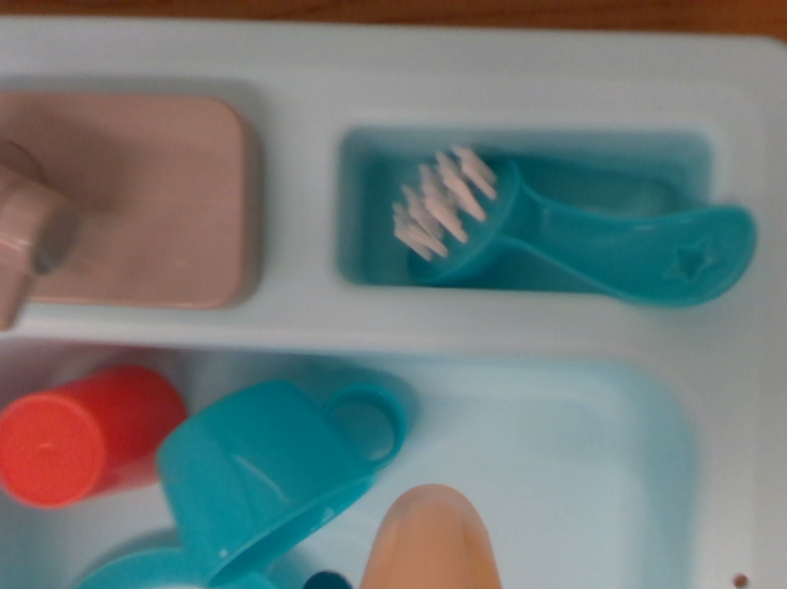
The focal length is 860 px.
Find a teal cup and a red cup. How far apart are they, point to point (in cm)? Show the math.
Teal cup: pixel (266, 464), depth ~ 23.8 cm
Red cup: pixel (67, 443), depth ~ 23.1 cm
Gap across the image ~ 5.1 cm
Depth gap = 23.8 - 23.1 = 0.7 cm
Distance = sqrt(gap across the image**2 + depth gap**2) = sqrt(5.1**2 + 0.7**2) = 5.1 cm
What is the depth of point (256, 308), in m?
0.219
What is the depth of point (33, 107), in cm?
20.4
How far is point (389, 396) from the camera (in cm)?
27.2
